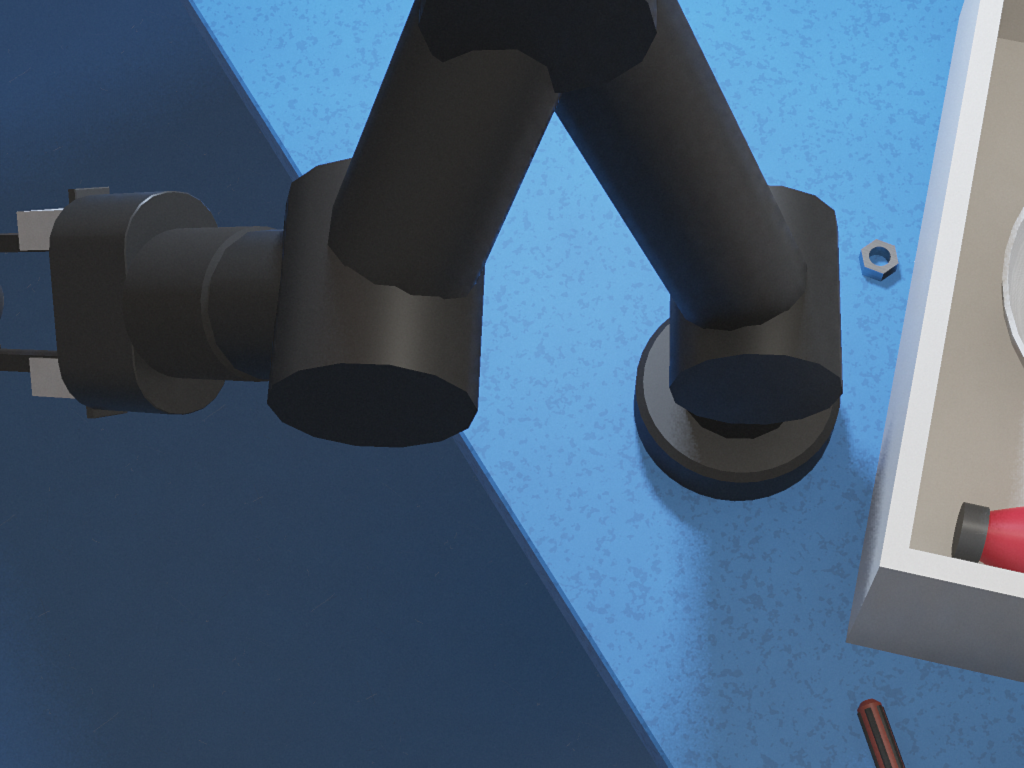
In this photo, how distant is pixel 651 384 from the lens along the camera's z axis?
3.621ft

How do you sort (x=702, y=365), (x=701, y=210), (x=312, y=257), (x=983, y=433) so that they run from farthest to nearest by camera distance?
(x=983, y=433) → (x=702, y=365) → (x=701, y=210) → (x=312, y=257)

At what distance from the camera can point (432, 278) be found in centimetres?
79.7

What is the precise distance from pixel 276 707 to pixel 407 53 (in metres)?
1.237

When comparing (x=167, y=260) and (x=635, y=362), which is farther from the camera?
(x=635, y=362)

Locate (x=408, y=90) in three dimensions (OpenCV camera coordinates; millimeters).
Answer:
(-38, -108, 762)

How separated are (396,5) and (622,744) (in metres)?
0.869

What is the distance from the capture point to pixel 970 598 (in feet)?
3.215

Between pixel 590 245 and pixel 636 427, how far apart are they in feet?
0.384

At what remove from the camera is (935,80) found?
1.221 meters

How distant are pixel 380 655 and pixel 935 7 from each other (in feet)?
3.015

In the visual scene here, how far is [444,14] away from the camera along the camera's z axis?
72.1 cm

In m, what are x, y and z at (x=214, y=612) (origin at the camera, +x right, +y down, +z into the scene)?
(-0.280, 0.215, 1.949)

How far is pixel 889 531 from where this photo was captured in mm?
977

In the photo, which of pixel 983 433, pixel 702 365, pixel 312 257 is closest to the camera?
pixel 312 257

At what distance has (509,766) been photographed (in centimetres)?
188.5

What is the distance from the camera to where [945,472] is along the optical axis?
1.115 meters

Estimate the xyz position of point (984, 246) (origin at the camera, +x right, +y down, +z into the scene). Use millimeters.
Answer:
(267, -78, 1171)

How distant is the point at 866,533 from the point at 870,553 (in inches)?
2.20

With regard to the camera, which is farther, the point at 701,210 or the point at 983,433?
the point at 983,433

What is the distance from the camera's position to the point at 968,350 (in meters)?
1.145

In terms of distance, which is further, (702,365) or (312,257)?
(702,365)

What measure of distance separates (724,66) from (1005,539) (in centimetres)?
34.0
